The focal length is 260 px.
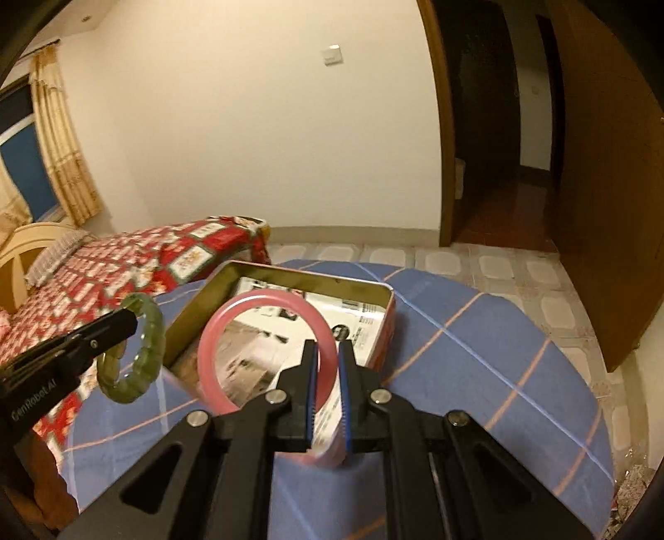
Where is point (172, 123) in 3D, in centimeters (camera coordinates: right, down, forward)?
(-103.6, -109.4, 125.0)

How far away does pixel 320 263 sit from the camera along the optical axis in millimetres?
329

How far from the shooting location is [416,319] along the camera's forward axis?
22.8 cm

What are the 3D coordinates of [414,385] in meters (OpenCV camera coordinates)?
(0.073, 0.082, 0.184)

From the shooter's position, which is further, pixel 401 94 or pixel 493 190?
pixel 493 190

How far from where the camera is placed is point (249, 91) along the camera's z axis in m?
1.030

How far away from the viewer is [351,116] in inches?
39.83

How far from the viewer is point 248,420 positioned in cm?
6.3

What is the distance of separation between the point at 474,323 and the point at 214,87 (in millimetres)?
1633

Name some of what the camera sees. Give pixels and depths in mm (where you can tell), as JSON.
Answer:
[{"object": "tin", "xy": [195, 310], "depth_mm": 256}, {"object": "green bracelet", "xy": [152, 349]}, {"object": "pink bangle", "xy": [216, 337]}, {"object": "blue checked cloth", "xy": [477, 353], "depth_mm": 183}, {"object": "tiled floor", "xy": [457, 262], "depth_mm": 1192}]

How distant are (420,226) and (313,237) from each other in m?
0.658

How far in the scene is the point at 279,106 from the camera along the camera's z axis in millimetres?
1063

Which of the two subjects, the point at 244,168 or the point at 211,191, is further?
the point at 211,191

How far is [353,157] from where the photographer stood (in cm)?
115.5

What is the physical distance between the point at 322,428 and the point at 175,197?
208.1 centimetres

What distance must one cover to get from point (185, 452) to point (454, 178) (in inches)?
53.72

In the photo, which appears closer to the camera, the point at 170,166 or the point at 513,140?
the point at 170,166

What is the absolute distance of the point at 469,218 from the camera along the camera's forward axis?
1.487 meters
